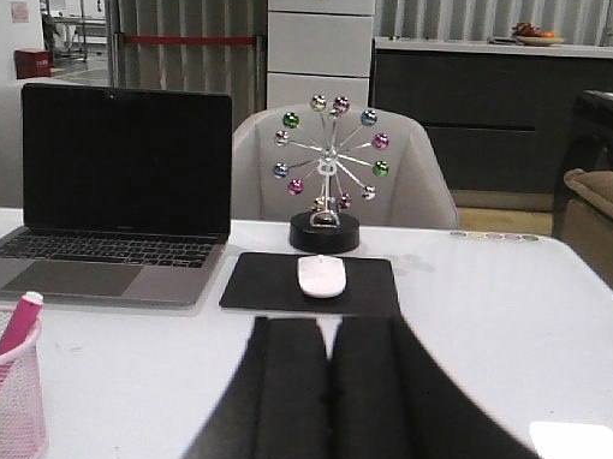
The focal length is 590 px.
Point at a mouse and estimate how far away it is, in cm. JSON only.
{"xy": [321, 275], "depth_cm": 71.0}
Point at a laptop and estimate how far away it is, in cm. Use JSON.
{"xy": [129, 166], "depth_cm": 84.8}
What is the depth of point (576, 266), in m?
0.83
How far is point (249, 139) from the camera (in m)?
1.09
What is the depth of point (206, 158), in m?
0.84
